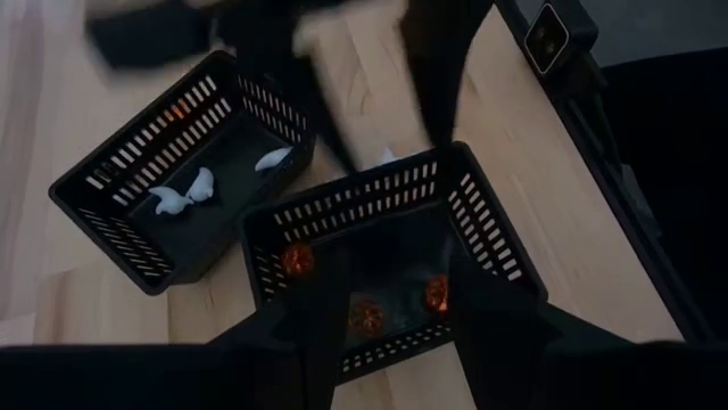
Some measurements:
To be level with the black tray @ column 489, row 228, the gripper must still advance 5 inches.
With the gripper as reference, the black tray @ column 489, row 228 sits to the right.
